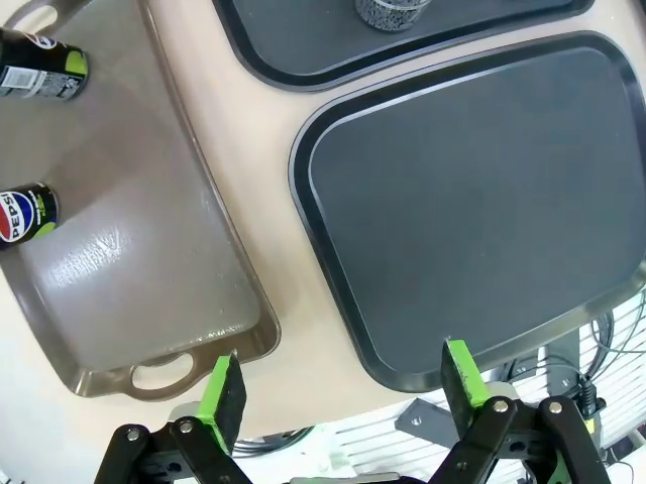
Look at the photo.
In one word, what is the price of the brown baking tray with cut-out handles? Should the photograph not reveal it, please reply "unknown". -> Unknown
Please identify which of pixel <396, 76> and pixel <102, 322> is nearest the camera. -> Pixel <396, 76>
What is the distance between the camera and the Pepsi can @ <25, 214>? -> 24.2 cm
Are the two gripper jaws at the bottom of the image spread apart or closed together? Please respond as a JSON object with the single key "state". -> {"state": "spread apart"}
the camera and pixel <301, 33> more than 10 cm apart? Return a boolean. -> True
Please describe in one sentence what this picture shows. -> The picture shows a view from above of a light-coloured surface holding a brown metal tray with dark beverage cans on the left and two dark trays on the right, with black and green gripper jaws at the bottom.
